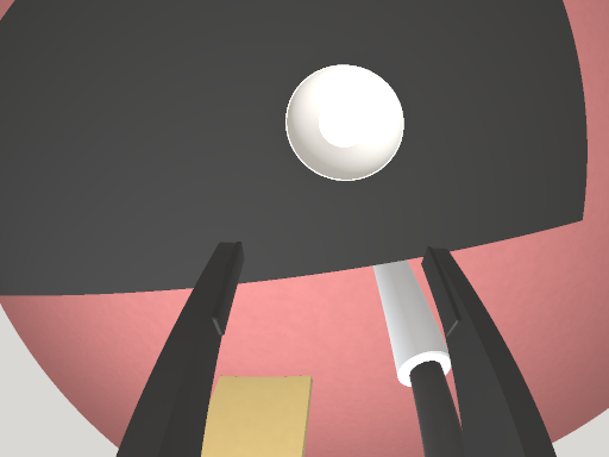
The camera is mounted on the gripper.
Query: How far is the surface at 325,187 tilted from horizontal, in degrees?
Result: 0
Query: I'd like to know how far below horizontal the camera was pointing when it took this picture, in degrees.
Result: 68
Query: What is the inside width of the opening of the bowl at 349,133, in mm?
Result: 103
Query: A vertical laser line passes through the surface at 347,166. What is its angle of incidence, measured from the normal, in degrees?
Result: 52
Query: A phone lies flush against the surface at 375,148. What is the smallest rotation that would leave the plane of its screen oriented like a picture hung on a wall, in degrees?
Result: 43
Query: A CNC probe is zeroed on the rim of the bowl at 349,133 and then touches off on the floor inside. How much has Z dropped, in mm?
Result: 38
